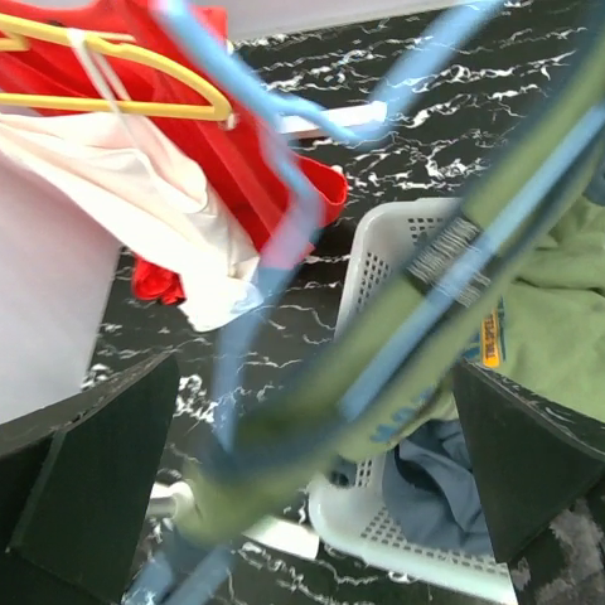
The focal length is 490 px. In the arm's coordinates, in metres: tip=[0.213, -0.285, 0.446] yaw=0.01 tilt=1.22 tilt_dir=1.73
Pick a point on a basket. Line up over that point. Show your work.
Basket: pixel (351, 519)
Spot straight below the gripper: (377, 402)
Gap right in the image ≈ -0.106 m
Gap up in the image ≈ -0.071 m
Image right, in the arm's axes = (cos(yaw), sin(yaw)) = (cos(0.01), sin(0.01)) = (1.000, 0.010)
Image up, in the arm's axes = (-sin(yaw), cos(yaw)) = (-0.010, 1.000)
Move = gap right × image right + gap up × image up = -0.106 × (1.000, 0.010) + (-0.071) × (-0.010, 1.000) = (-0.105, -0.072) m
Goal = tip + move = (0.213, -0.285) + (-0.105, -0.072) = (0.108, -0.357) m
Length of the move = √((-0.105)² + (-0.072)²) = 0.127 m
Lined up to begin with (within 0.02 m)? 0.127 ≥ 0.02, so no
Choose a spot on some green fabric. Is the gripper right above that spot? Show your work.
Green fabric: pixel (572, 349)
Spot straight below the gripper: (377, 402)
Gap right in the image ≈ 0.101 m
Gap up in the image ≈ 0.063 m
Image right, in the arm's axes = (cos(yaw), sin(yaw)) = (cos(0.01), sin(0.01)) = (1.000, 0.010)
Image up, in the arm's axes = (-sin(yaw), cos(yaw)) = (-0.010, 1.000)
Move = gap right × image right + gap up × image up = 0.101 × (1.000, 0.010) + 0.063 × (-0.010, 1.000) = (0.100, 0.064) m
Goal = tip + move = (0.213, -0.285) + (0.100, 0.064) = (0.313, -0.221) m
Length of the move = √(0.100² + 0.064²) = 0.119 m
Lined up (within 0.02 m)? 0.119 ≥ 0.02, so no
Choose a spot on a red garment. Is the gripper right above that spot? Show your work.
Red garment: pixel (233, 164)
Spot straight below the gripper: (377, 402)
Gap right in the image ≈ -0.149 m
Gap up in the image ≈ 0.223 m
Image right, in the arm's axes = (cos(yaw), sin(yaw)) = (cos(0.01), sin(0.01)) = (1.000, 0.010)
Image up, in the arm's axes = (-sin(yaw), cos(yaw)) = (-0.010, 1.000)
Move = gap right × image right + gap up × image up = -0.149 × (1.000, 0.010) + 0.223 × (-0.010, 1.000) = (-0.151, 0.222) m
Goal = tip + move = (0.213, -0.285) + (-0.151, 0.222) = (0.062, -0.063) m
Length of the move = √((-0.151)² + 0.222²) = 0.268 m
Lined up (within 0.02 m)? 0.268 ≥ 0.02, so no
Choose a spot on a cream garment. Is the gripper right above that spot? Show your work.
Cream garment: pixel (110, 160)
Spot straight below the gripper: (377, 402)
Gap right in the image ≈ -0.280 m
Gap up in the image ≈ 0.253 m
Image right, in the arm's axes = (cos(yaw), sin(yaw)) = (cos(0.01), sin(0.01)) = (1.000, 0.010)
Image up, in the arm's axes = (-sin(yaw), cos(yaw)) = (-0.010, 1.000)
Move = gap right × image right + gap up × image up = -0.280 × (1.000, 0.010) + 0.253 × (-0.010, 1.000) = (-0.283, 0.250) m
Goal = tip + move = (0.213, -0.285) + (-0.283, 0.250) = (-0.070, -0.035) m
Length of the move = √((-0.283)² + 0.250²) = 0.378 m
Lined up (within 0.02 m)? 0.378 ≥ 0.02, so no
